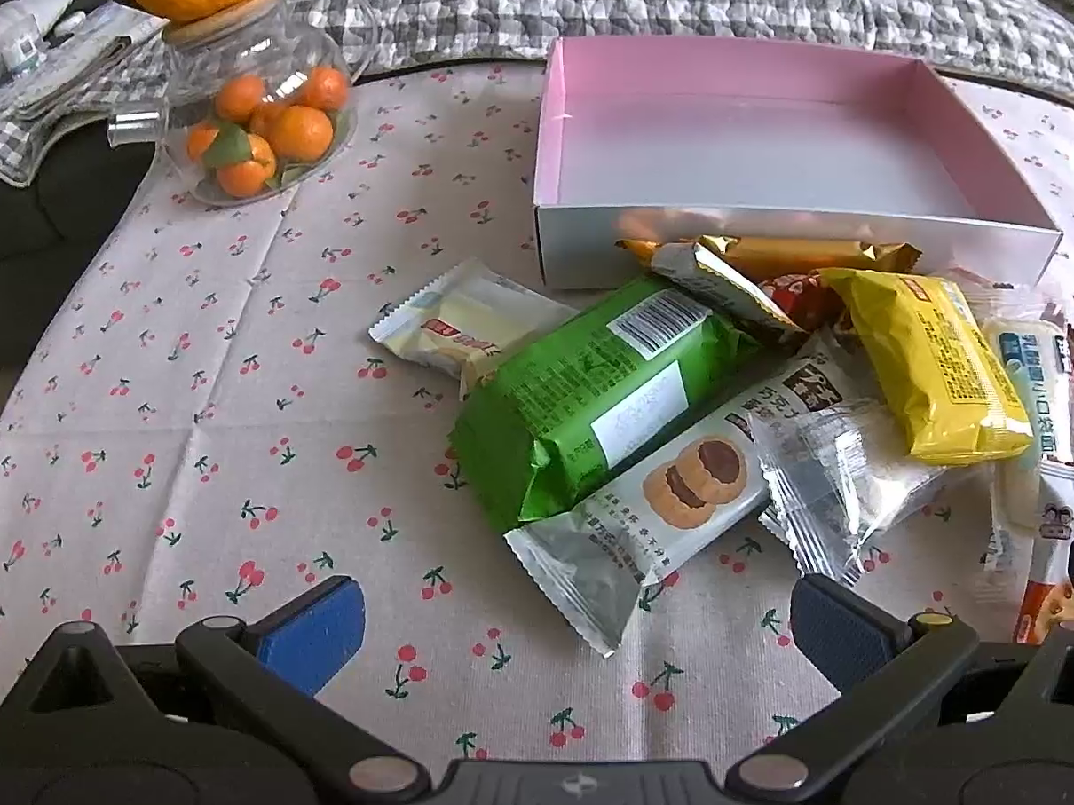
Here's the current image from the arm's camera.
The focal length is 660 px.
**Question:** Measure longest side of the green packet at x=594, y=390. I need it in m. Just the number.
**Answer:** 0.101

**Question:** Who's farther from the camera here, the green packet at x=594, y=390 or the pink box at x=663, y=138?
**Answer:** pink box

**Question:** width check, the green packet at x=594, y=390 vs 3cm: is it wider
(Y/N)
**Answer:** Y

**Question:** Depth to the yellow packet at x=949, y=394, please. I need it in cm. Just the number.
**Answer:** 17.9

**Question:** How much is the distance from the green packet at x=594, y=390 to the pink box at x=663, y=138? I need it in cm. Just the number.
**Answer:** 22.8

